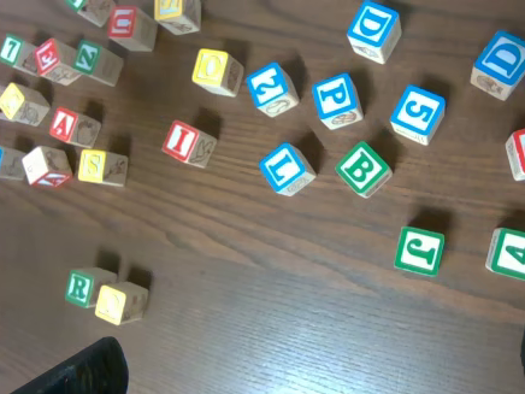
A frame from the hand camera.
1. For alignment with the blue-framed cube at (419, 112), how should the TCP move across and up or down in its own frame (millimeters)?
right: 77 millimeters, up: 22 millimeters
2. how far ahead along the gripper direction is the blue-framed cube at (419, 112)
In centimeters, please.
around 21.3 centimeters
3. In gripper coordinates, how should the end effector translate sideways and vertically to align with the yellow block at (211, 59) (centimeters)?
left: 8.7 centimeters, up: 5.4 centimeters
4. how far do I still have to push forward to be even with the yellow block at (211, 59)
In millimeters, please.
around 287 millimeters
